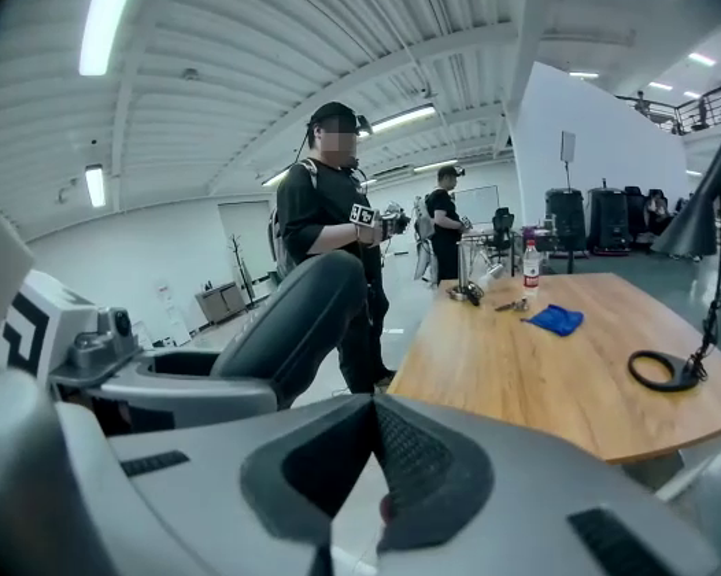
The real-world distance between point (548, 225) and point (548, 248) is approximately 0.56 m.
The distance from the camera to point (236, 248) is 4.32 m.
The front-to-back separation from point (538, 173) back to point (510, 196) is 1.89 m.
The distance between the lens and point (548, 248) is 1.49 m.
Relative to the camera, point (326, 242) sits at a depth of 0.74 m.
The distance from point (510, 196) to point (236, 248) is 6.61 m.
